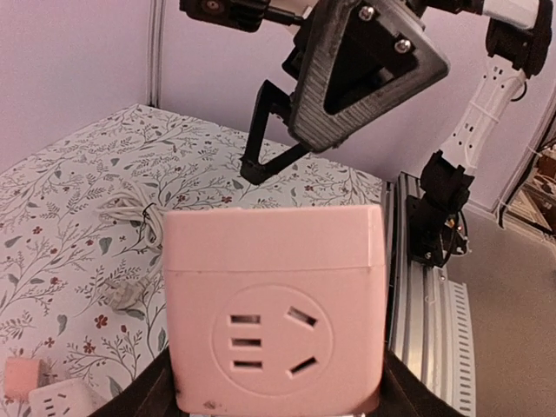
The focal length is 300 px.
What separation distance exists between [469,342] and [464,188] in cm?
23.9

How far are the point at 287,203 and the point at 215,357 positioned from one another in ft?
1.456

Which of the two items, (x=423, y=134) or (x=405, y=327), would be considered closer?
(x=405, y=327)

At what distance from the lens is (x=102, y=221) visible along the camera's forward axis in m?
0.394

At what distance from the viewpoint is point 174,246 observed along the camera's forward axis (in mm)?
71

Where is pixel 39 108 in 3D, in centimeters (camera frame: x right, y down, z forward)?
(-49.8, -20.3, 46.6)

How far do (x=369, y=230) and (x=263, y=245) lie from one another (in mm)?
26

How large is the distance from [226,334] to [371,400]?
0.145 ft

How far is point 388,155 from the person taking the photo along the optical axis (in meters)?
0.683

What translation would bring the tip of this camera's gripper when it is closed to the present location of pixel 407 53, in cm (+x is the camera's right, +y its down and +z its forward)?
(5.6, -11.7, 1.4)

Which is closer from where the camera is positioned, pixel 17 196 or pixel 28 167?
pixel 17 196

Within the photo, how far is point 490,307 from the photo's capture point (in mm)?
377

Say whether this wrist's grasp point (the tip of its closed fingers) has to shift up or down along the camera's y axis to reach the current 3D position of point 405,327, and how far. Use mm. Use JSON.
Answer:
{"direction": "down", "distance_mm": 108}

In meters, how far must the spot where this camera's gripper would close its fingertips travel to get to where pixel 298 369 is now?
0.028

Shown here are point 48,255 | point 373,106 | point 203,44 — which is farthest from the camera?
point 203,44

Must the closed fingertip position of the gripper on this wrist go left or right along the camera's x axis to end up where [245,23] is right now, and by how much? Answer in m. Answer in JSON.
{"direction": "left", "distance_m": 0.019}

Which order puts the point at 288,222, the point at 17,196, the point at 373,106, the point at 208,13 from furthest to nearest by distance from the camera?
the point at 17,196, the point at 208,13, the point at 373,106, the point at 288,222

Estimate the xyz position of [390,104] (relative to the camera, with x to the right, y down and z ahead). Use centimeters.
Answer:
(4.7, -4.0, 10.9)

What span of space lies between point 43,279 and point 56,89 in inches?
17.22

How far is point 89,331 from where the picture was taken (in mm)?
260

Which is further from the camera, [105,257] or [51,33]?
[51,33]

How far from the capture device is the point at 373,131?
2.190ft

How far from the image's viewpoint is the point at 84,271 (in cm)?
31.8

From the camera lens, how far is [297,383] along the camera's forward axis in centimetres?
6.7

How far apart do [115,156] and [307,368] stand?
1.926ft

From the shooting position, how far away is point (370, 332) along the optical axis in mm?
68

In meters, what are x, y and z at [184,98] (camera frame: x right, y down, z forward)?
(-0.262, -0.306, 0.792)
